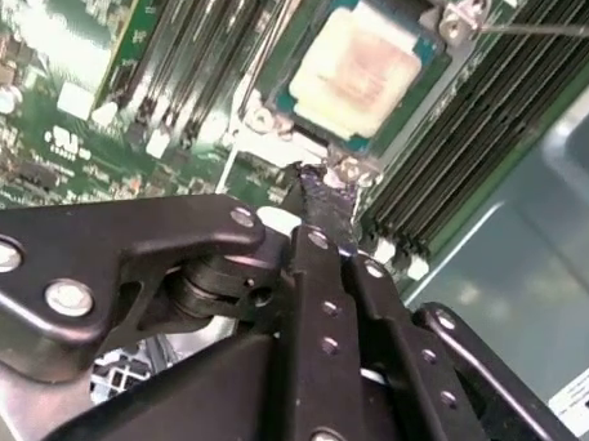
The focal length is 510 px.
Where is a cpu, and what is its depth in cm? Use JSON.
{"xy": [360, 66], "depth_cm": 20.1}
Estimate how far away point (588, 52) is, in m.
0.207
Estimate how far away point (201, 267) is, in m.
0.107
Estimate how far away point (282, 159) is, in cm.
22.1
